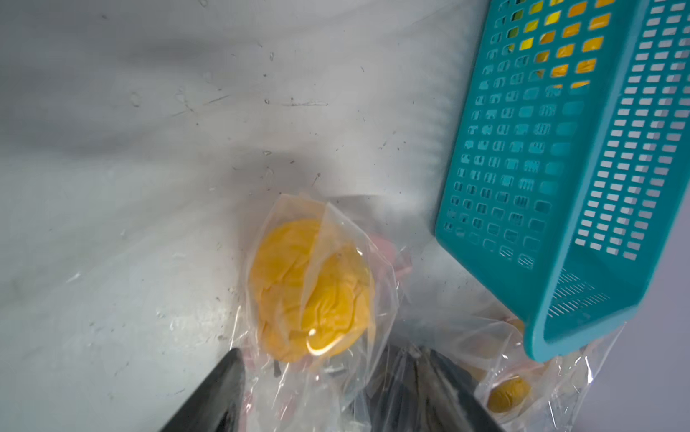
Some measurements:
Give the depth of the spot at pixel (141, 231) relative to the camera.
About 0.134 m.
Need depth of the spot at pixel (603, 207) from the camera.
About 0.322 m.
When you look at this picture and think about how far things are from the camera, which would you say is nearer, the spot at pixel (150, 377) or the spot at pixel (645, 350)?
The spot at pixel (150, 377).
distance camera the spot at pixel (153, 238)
About 0.138 m.
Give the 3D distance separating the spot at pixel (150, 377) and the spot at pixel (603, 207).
About 0.440 m.
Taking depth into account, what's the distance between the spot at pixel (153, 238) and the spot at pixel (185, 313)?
About 0.045 m.
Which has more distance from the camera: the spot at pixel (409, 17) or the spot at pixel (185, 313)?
The spot at pixel (409, 17).
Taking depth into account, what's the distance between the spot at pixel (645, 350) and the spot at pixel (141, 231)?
About 0.900 m.
